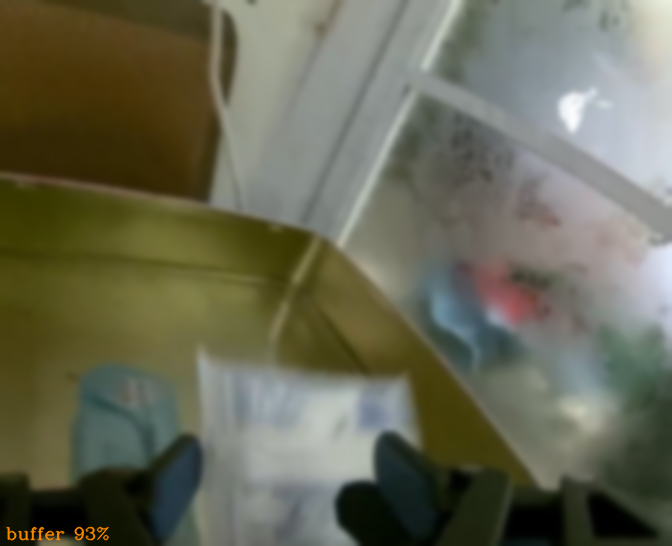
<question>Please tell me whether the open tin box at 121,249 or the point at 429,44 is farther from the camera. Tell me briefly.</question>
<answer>The point at 429,44.</answer>
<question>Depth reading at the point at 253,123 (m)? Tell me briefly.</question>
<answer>I'd say 0.491 m.</answer>
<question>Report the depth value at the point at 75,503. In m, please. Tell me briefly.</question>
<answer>The depth is 0.079 m.</answer>
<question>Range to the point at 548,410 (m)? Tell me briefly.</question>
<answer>It's about 0.435 m away.</answer>
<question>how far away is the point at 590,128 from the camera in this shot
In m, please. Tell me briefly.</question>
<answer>0.401 m, roughly.</answer>
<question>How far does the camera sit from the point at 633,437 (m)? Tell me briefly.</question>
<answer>About 0.380 m from the camera.</answer>
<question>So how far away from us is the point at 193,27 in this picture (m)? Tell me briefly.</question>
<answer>Maybe 0.355 m.</answer>
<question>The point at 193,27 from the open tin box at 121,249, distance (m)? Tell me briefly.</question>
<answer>About 0.185 m.</answer>
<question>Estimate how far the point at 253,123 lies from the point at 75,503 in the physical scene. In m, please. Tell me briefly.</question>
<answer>0.457 m</answer>
